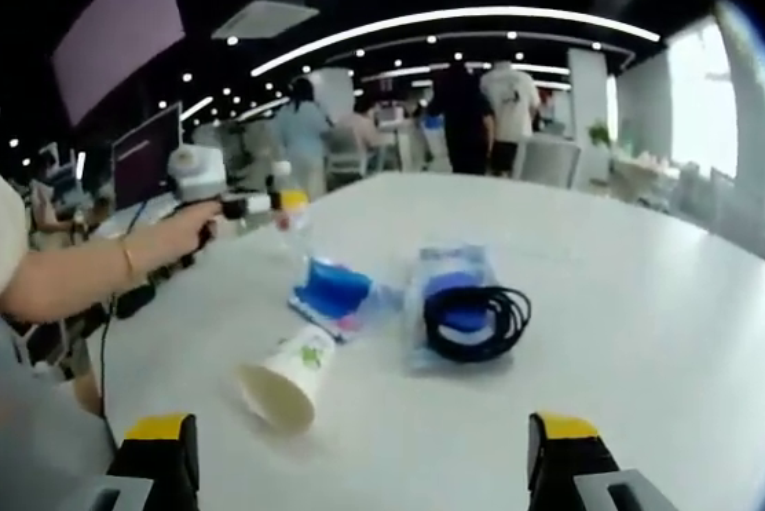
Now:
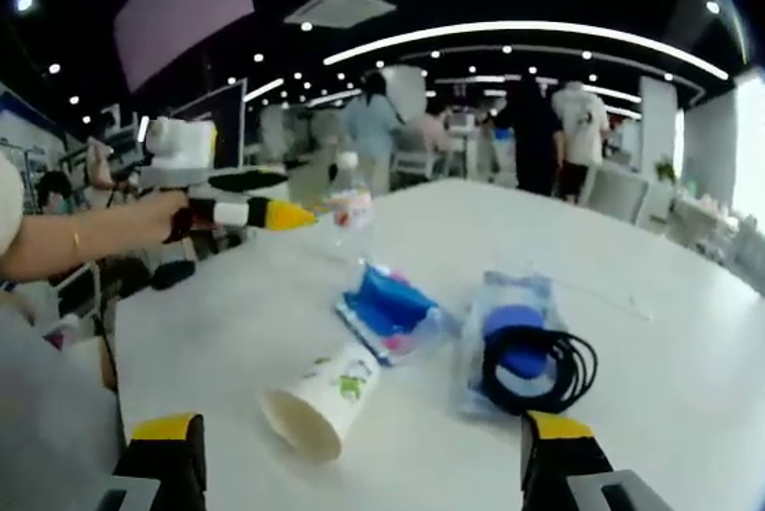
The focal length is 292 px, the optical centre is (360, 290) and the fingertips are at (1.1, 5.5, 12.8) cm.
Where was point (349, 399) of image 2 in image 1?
[312, 367]
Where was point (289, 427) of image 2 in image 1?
[264, 404]
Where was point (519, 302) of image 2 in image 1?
[455, 269]
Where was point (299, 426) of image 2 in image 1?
[272, 400]
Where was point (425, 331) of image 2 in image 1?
[372, 308]
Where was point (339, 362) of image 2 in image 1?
[298, 339]
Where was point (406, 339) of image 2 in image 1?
[356, 318]
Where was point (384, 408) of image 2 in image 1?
[344, 377]
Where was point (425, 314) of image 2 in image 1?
[368, 291]
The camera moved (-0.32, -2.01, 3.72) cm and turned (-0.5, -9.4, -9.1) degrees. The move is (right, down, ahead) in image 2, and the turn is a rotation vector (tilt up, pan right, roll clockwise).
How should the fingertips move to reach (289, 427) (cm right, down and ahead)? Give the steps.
Match in image 1: (264, 404)
Lens distortion: too large to triangulate
Depth ≈ 19.6 cm
Right of the camera ≈ -5.3 cm
Down from the camera ≈ 10.2 cm
Offset = (right, down, depth) - fingertips = (-5.3, 10.2, 19.6) - (1.1, 5.5, 12.8) = (-6.4, 4.7, 6.8) cm
Between the fingers? no
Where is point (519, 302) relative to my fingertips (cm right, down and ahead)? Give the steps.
Match in image 1: (455, 269)
Lens distortion: too large to triangulate
Depth ≈ 32.1 cm
Right of the camera ≈ 19.5 cm
Down from the camera ≈ 1.5 cm
Offset = (right, down, depth) - fingertips = (19.5, 1.5, 32.1) - (1.1, 5.5, 12.8) = (18.4, -4.0, 19.3) cm
Between the fingers? no
